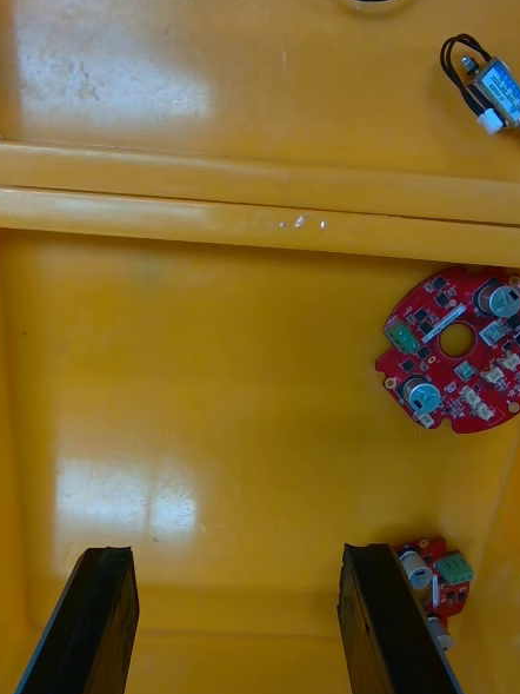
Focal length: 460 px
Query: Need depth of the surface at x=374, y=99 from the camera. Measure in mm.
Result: I'd estimate 223 millimeters.
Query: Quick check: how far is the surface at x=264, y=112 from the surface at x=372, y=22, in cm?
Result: That's roughly 6.3 centimeters.
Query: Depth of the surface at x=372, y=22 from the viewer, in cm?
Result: 21.2 centimeters, roughly.
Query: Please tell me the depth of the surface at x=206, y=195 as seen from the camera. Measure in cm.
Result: The depth is 17.1 centimeters.
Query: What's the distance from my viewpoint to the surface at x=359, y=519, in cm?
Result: Approximately 29.6 centimeters.
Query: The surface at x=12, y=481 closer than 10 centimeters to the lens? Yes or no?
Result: No
